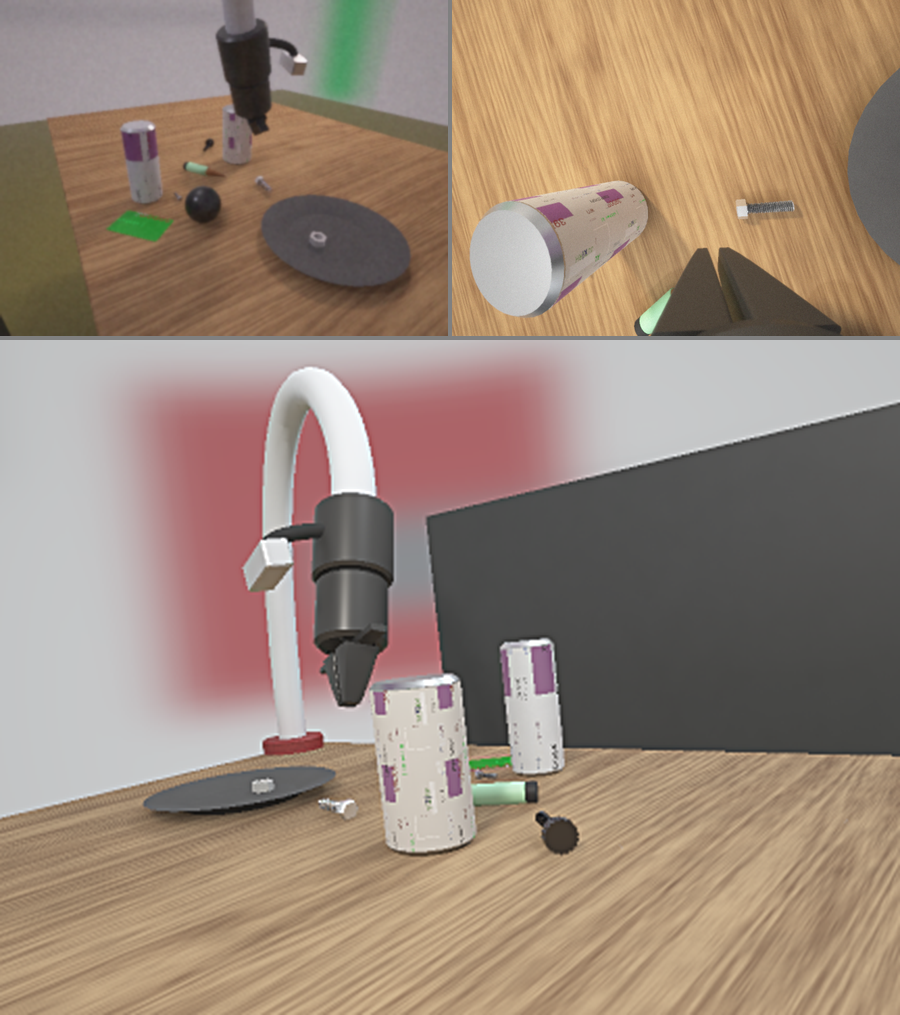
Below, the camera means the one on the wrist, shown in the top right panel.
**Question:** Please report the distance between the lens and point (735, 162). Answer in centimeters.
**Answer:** 20.0 centimeters.

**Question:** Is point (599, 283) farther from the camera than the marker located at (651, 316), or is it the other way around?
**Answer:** Point (599, 283).

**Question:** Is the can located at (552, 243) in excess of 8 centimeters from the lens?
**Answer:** Yes.

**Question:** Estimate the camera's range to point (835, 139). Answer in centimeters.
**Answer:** 17.8 centimeters.

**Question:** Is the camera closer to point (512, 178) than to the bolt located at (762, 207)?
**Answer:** No.

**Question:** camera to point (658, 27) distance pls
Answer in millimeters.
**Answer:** 213 millimeters.

